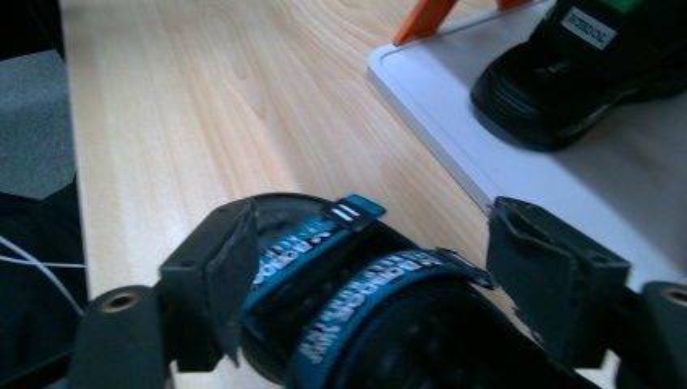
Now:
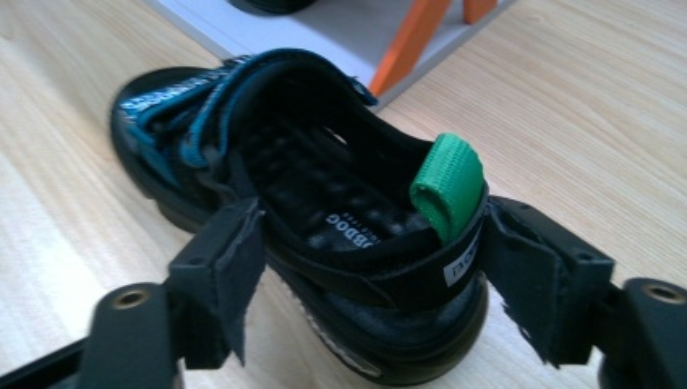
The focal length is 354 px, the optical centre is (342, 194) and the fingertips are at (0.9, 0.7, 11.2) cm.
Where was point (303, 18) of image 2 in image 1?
[566, 160]
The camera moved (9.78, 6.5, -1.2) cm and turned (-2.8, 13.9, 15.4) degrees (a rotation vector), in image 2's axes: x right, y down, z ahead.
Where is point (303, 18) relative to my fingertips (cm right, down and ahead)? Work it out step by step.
In image 1: (566, 160)
Lens distortion: small
With the camera's turn undone = (566, 160) rotated by (2.8, -13.9, -15.4) degrees = (445, 105)
Parallax in x = 445 - 303 = 142 px
Pixels from centre = 445 - 342 = 103 px
Depth = (focal length * move right - pixels from centre * move ahead) / parallax = (354 * 9.78 - 103 * (-1.2)) / 142 = (3462.12 - (-123.6)) / 142 = 3585.72 / 142 = 25.3 cm
Right of the camera = (x - centre x) * depth / focal length = (303 - 342) * 25.3 / 354 = -2.8 cm
Down from the camera = (y - centre y) * depth / focal length = (18 - 194) * 25.3 / 354 = -12.6 cm
Offset = (right, down, depth) - fingertips = (-2.8, -12.6, 25.3) - (0.9, 0.7, 11.2) = (-3.7, -13.3, 14.1) cm
Between the fingers? no
